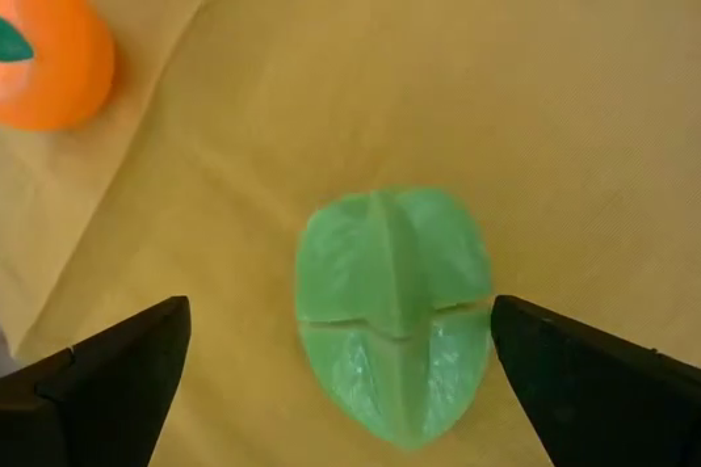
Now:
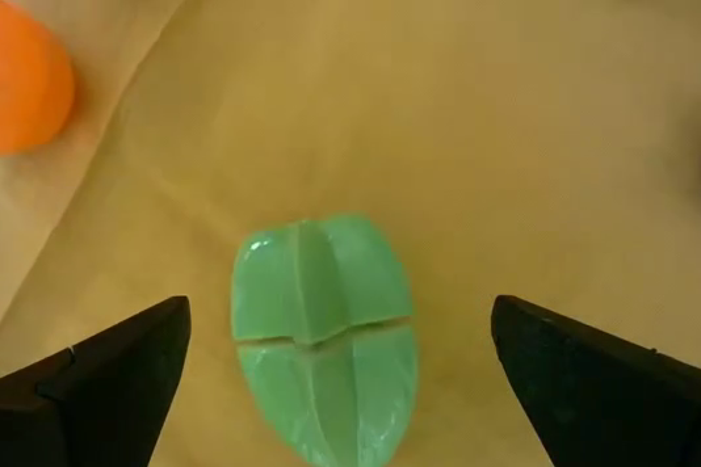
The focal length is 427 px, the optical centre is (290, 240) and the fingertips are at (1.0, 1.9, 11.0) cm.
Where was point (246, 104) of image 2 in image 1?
[289, 74]
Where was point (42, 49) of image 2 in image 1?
[86, 22]
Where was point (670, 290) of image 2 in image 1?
out of view
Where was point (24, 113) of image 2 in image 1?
[69, 87]
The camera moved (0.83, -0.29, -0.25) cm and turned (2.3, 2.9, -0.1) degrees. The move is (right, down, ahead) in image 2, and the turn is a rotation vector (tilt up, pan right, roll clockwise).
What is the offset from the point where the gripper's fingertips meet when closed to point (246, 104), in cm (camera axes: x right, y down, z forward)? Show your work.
Same point in image 1: (289, 74)
Lens distortion: small
Without the rotation = (289, 74) rotated by (-2.3, -2.9, 0.1) degrees = (268, 93)
Parallax in x = 268 - 246 = 22 px
Pixels from centre = 268 - 290 = -22 px
Depth = (focal length × move right - pixels from centre × move ahead) / parallax = (427 × 0.83 - (-22) × (-0.25)) / 22 = (354.41 - 5.5) / 22 = 348.91 / 22 = 15.9 cm
Right of the camera = (x - centre x) × depth / focal length = (246 - 290) × 15.9 / 427 = -1.6 cm
Down from the camera = (y - centre y) × depth / focal length = (104 - 240) × 15.9 / 427 = -5.1 cm
From the fingertips = (right, down, depth) - fingertips = (-1.6, -5.1, 15.9) - (1.0, 1.9, 11.0) = (-2.6, -7.0, 4.9) cm
Between the fingers? no
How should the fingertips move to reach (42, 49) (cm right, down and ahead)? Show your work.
Same point in image 1: (86, 22)
Lens distortion: small
Without the rotation = (86, 22) rotated by (-2.3, -2.9, 0.1) degrees = (64, 38)
Parallax in x = 64 - 42 = 22 px
Pixels from centre = 64 - 290 = -226 px
Depth = (focal length × move right - pixels from centre × move ahead) / parallax = (427 × 0.83 - (-226) × (-0.25)) / 22 = (354.41 - 56.5) / 22 = 297.91 / 22 = 13.5 cm
Right of the camera ≈ -7.9 cm
Down from the camera ≈ -6.2 cm
From the fingertips = (right, down, depth) - fingertips = (-7.9, -6.2, 13.5) - (1.0, 1.9, 11.0) = (-8.9, -8.1, 2.5) cm
Between the fingers? no
